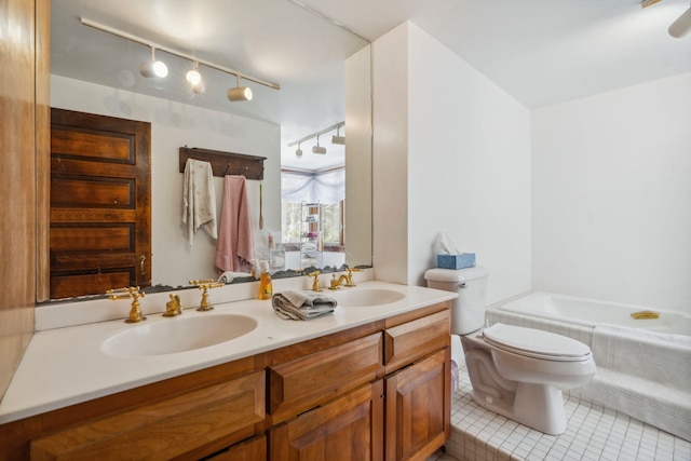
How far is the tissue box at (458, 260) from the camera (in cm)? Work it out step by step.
Edge pixels: (436, 262), (476, 260)
Real size ≈ 24.0 cm
Apparent size = √((476 − 436)² + (262 − 260)²) = 40 px
Focal length ≈ 320 px
Depth = focal length × real size ÷ apparent size = 320 × 24.0 ÷ 40 = 192.0 cm
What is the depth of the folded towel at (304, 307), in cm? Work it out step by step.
Edge pixels: (271, 304), (336, 307)
Real size ≈ 24.1 cm
Apparent size = √((336 − 271)² + (307 − 304)²) = 65 px
Depth = focal length × real size ÷ apparent size = 320 × 24.1 ÷ 65 = 118.6 cm
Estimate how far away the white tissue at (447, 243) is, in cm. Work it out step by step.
Edge pixels: (435, 251), (460, 251)
Real size ≈ 16.1 cm
Apparent size = 460 − 435 = 25 px
Depth = focal length × real size ÷ apparent size = 320 × 16.1 ÷ 25 = 206.1 cm
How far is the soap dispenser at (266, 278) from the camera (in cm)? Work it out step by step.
Edge pixels: (266, 260), (265, 299)
Real size ≈ 17.9 cm
Apparent size = √((266 − 265)² + (299 − 260)²) = 39 px
Depth = focal length × real size ÷ apparent size = 320 × 17.9 ÷ 39 = 146.9 cm
